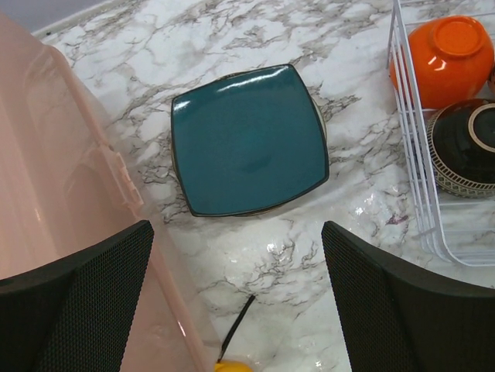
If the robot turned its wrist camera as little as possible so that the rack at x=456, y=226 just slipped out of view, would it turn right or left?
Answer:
left
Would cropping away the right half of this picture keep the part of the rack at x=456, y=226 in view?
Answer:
no
